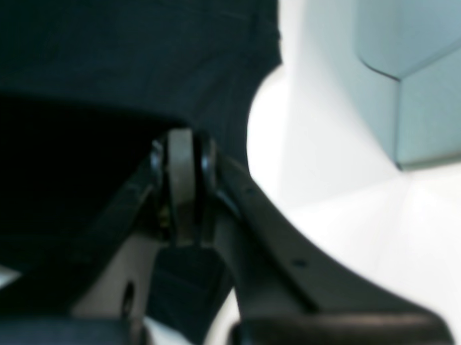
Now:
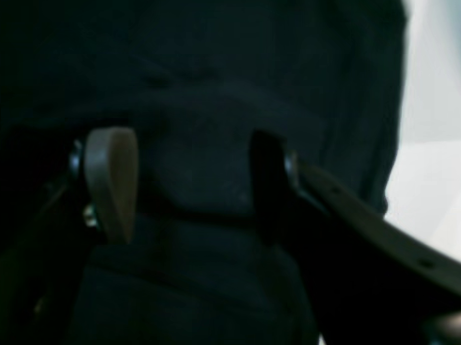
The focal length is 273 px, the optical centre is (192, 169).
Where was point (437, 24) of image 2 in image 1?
[313, 89]
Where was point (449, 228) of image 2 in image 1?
[394, 278]
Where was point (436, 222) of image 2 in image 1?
[375, 276]
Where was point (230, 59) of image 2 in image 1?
[86, 183]
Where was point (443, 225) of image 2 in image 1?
[385, 277]
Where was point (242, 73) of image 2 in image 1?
[100, 192]
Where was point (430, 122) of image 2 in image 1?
[333, 178]
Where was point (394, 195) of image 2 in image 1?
hidden
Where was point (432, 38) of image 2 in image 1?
[311, 103]
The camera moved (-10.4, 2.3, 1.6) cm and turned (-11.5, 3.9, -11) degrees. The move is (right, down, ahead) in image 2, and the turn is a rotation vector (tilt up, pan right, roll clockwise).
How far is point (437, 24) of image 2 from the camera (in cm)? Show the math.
In image 1: (313, 89)
Lens distortion: small
Without the rotation = (313, 89) rotated by (11.5, -3.9, 11) degrees = (318, 54)
Parallax in x = 318 - 437 = -119 px
Pixels from centre = 318 - 192 = 126 px
Depth = (focal length * move right - pixels from centre * move ahead) / parallax = (273 * (-10.4) - 126 * 1.6) / (-119) = (-2839.2 - 201.6) / (-119) = -3040.8 / (-119) = 25.6 cm
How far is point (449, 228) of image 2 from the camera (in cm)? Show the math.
In image 1: (394, 278)
Lens distortion: small
Without the rotation = (394, 278) rotated by (11.5, -3.9, 11) degrees = (338, 246)
Parallax in x = 338 - 449 = -111 px
Pixels from centre = 338 - 192 = 146 px
Depth = (focal length * move right - pixels from centre * move ahead) / parallax = (273 * (-10.4) - 146 * 1.6) / (-111) = (-2839.2 - 233.6) / (-111) = -3072.8 / (-111) = 27.7 cm
